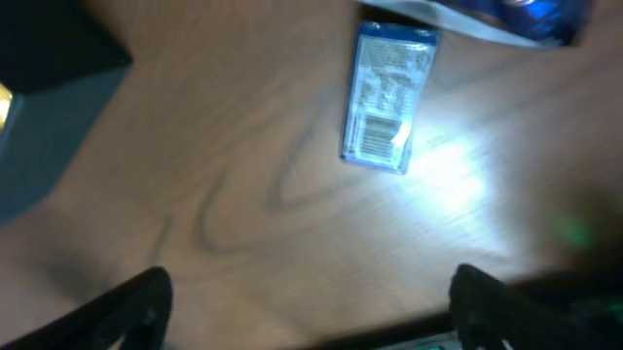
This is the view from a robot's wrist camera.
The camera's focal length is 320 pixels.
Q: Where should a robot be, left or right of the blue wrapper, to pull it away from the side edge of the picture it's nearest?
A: left
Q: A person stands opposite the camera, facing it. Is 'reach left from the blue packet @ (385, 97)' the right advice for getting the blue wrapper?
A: yes
